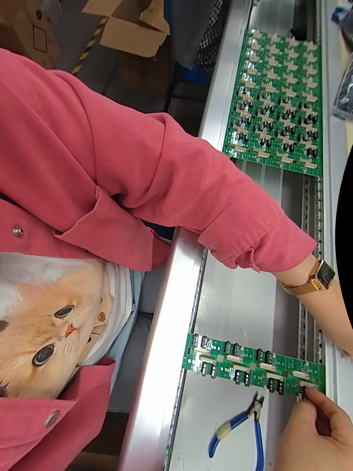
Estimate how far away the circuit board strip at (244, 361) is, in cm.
24.0
